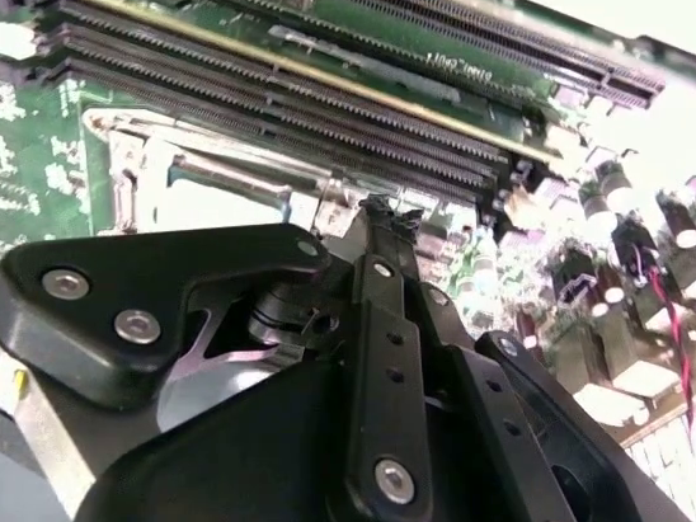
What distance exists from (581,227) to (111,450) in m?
0.151

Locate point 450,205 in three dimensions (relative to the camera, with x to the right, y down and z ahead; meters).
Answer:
(0.033, -0.018, 0.166)

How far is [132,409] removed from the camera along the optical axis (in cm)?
7.2

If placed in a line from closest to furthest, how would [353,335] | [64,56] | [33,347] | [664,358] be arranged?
[33,347], [353,335], [64,56], [664,358]

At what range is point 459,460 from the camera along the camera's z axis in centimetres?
8.1

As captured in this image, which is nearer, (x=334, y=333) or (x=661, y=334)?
(x=334, y=333)

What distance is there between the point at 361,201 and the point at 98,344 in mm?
112

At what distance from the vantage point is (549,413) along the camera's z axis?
103 millimetres

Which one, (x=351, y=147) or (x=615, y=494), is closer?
(x=615, y=494)

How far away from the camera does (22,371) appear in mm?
70

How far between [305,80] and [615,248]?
0.362 ft

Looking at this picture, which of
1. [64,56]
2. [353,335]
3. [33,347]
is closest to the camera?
[33,347]

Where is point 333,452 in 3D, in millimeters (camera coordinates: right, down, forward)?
(-2, 26, 68)

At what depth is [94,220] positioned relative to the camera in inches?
7.63

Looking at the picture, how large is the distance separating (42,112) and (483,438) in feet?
0.547

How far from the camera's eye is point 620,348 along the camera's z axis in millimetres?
175

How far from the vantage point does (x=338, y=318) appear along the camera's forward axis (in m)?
0.112

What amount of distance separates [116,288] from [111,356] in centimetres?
1.4

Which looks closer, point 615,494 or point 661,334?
point 615,494

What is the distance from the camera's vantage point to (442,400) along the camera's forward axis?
93 millimetres

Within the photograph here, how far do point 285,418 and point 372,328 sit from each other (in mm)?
25

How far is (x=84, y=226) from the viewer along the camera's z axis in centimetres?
19.6

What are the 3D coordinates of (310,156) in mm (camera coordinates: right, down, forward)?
(-12, -33, 160)
